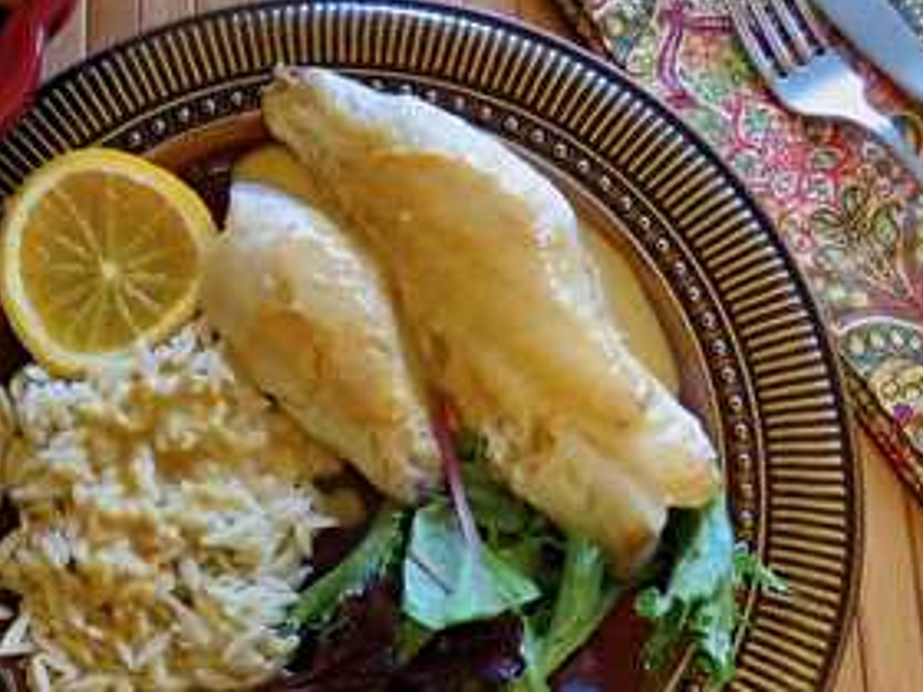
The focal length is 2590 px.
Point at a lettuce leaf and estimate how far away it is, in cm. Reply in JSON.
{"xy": [456, 575], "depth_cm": 64.4}
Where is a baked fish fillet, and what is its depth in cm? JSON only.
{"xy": [502, 308], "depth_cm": 66.1}
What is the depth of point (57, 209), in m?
0.68
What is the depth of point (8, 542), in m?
0.68
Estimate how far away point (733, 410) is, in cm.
68.2
